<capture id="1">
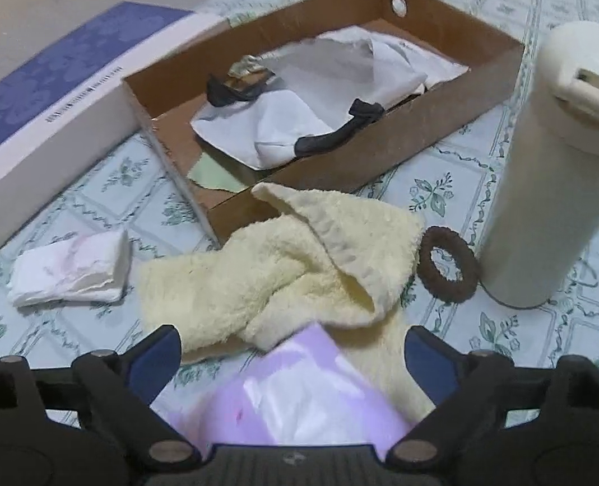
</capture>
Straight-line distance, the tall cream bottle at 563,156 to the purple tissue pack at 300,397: 15.5 cm.
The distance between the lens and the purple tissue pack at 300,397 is 17.2 cm.
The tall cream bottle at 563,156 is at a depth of 15.2 cm.
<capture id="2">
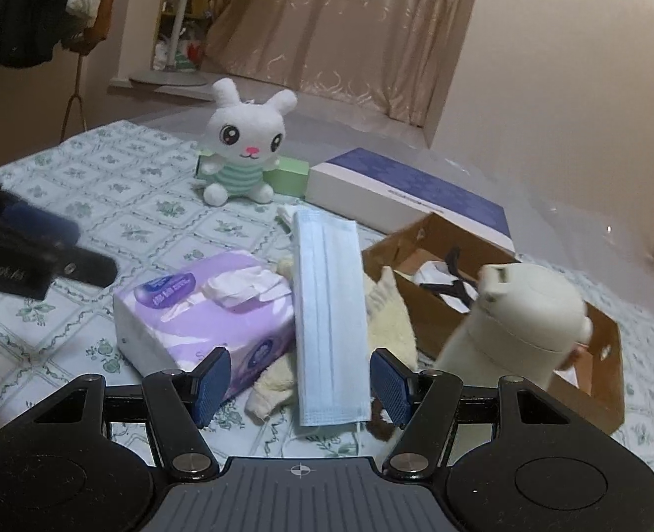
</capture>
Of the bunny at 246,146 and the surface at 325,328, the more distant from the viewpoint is the bunny at 246,146.
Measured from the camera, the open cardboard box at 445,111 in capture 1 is 31.9 cm away.
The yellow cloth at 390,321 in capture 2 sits 31.5 cm from the camera.
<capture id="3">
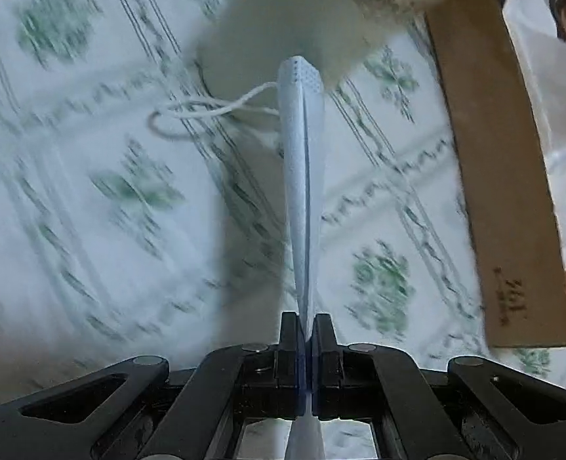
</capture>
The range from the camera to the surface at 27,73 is 17.6 cm.
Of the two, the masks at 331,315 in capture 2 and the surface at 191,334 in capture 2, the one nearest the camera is the surface at 191,334 in capture 2.
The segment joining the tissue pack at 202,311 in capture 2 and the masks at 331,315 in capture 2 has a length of 9.8 cm.
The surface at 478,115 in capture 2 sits 120.3 cm from the camera.
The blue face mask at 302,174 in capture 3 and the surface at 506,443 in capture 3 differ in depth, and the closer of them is the surface at 506,443 in capture 3.
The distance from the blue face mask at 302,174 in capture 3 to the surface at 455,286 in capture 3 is 14.8 cm.
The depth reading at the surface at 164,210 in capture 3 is 19.0 cm.
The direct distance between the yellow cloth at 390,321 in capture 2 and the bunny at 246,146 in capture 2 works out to 32.2 cm.
